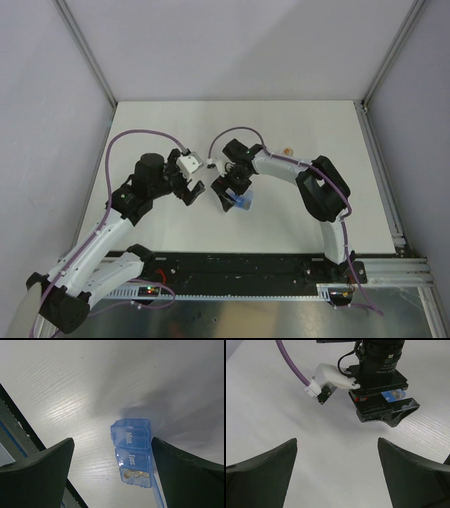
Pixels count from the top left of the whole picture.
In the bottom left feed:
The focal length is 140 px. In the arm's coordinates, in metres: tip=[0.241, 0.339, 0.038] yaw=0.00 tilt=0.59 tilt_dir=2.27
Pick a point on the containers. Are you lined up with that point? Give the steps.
Containers: at (131, 445)
Where the gripper would land: (112, 440)
Error right in the image: about 0.022 m
Error up in the image: about -0.001 m
Image right, in the arm's axes = (cos(yaw), sin(yaw)) = (cos(0.00), sin(0.00)) = (1.000, 0.000)
Image up, in the arm's axes = (-sin(yaw), cos(yaw)) = (0.000, 1.000)
Move = error right * image right + error up * image up = 0.022 * (1.000, 0.000) + (-0.001) * (0.000, 1.000) = (0.022, -0.001) m
Target = tip + move = (0.241, 0.339) + (0.022, -0.001) = (0.263, 0.338) m
Distance to move = sqrt(0.022^2 + (-0.001)^2) = 0.022 m
Lined up (within 0.02 m)? 0.022 >= 0.02, so no
